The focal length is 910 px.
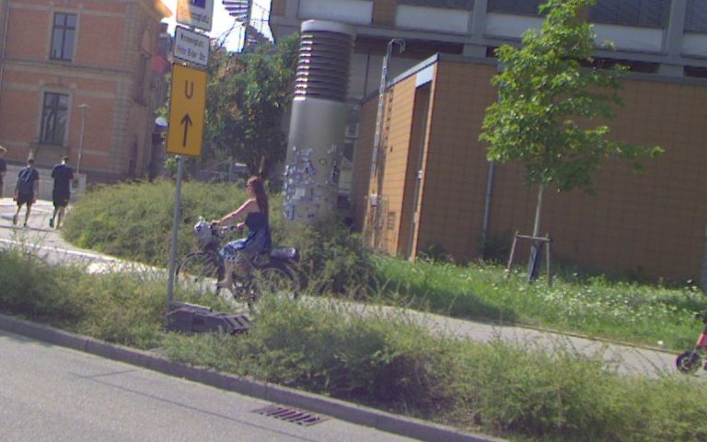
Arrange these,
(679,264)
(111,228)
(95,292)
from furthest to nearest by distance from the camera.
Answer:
(679,264) > (111,228) > (95,292)

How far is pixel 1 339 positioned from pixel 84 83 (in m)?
39.4

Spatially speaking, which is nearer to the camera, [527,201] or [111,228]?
[111,228]

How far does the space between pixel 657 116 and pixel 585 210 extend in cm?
258

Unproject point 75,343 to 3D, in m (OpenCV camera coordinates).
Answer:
(-2.68, 1.14, 8.50)

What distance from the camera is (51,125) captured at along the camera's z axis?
50.6 m

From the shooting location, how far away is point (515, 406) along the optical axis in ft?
23.1

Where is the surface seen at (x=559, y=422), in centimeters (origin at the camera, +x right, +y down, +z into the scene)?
(146, 140, 693)

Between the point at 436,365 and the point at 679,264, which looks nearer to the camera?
the point at 436,365

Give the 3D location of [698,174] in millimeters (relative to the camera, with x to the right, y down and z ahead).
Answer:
(7642, -1014, 21868)

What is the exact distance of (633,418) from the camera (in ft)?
23.0

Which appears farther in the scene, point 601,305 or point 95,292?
point 601,305

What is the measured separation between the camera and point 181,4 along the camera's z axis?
8.97 m

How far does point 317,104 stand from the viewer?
15.1 metres

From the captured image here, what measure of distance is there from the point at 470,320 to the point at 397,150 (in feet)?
44.1

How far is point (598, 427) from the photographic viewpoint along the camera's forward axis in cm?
710

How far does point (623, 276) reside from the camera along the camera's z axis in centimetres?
2185

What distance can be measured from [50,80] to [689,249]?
3391 centimetres

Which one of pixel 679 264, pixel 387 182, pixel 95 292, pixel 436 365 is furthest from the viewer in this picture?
pixel 387 182

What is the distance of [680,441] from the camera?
270 inches

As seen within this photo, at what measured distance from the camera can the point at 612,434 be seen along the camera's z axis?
23.4 ft

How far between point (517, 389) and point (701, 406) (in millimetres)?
1257

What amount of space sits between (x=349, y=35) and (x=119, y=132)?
32482 mm
